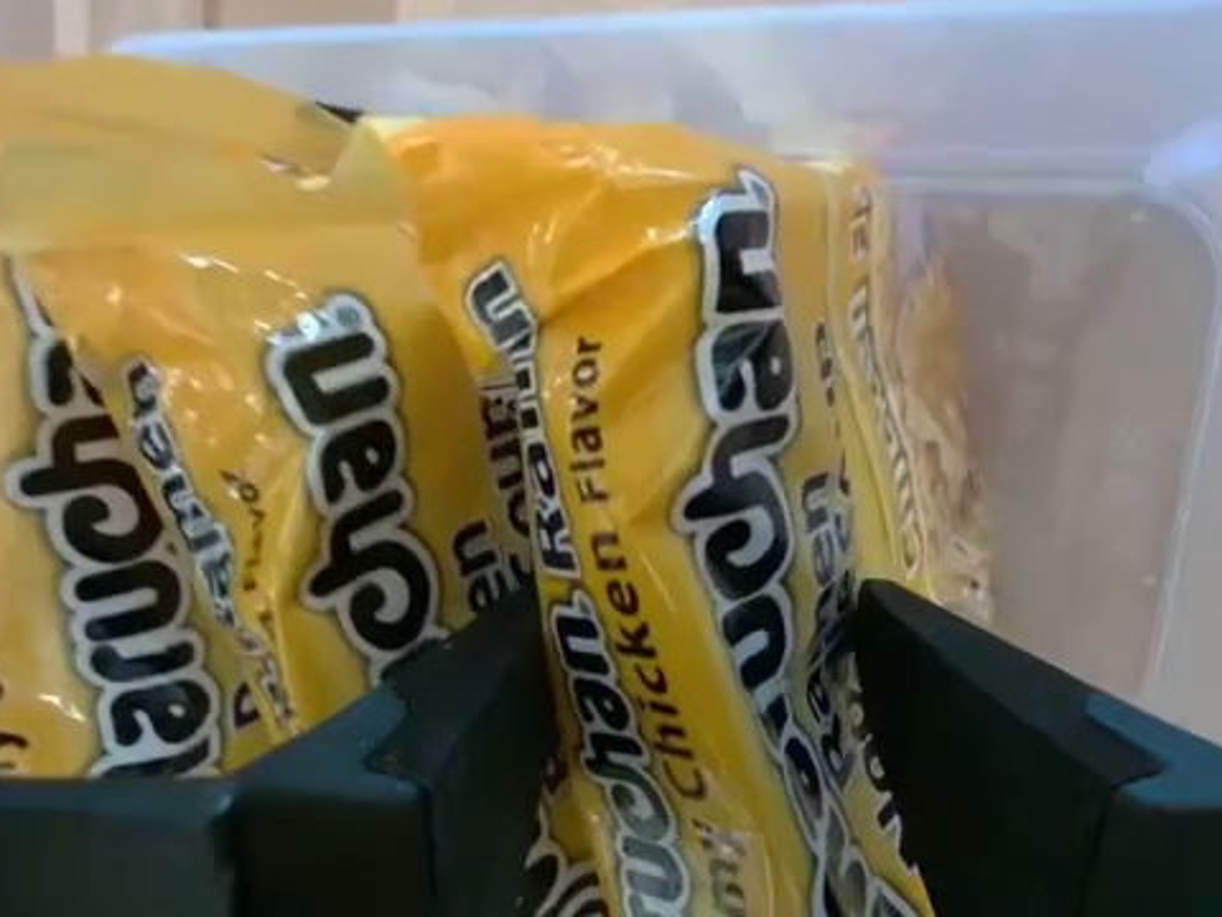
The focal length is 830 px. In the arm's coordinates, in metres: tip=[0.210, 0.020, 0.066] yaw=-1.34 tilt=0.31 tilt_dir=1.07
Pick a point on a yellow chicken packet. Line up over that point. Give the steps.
Yellow chicken packet: pixel (686, 485)
Spot straight below the gripper: (704, 611)
Error right in the picture ≈ 0.002 m
Error up in the picture ≈ 0.022 m
Picture right, in the arm's axes = (cos(yaw), sin(yaw)) = (cos(-1.34), sin(-1.34)) = (0.229, -0.973)
Picture up, in the arm's axes = (-sin(yaw), cos(yaw)) = (0.973, 0.229)
Move = error right × picture right + error up × picture up = 0.002 × (0.229, -0.973) + 0.022 × (0.973, 0.229) = (0.022, 0.003) m
Target = tip + move = (0.210, 0.020) + (0.022, 0.003) = (0.232, 0.023) m
Distance to move = √(0.022² + 0.003²) = 0.022 m
Lined up before the move (within 0.02 m)? 0.022 ≥ 0.02, so no
